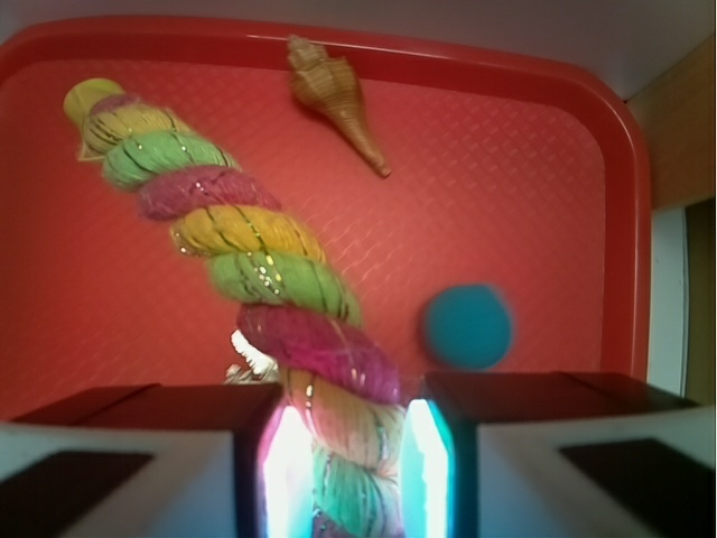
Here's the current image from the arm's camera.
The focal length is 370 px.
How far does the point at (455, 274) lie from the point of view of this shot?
Approximately 19.8 cm.
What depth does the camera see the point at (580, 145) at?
Maybe 20.6 cm.
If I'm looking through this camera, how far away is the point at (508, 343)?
Around 18.9 cm.
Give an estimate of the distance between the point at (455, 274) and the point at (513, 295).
The distance is about 3.4 cm.
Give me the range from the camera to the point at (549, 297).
About 19.9 cm.
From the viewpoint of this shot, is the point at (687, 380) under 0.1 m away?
No
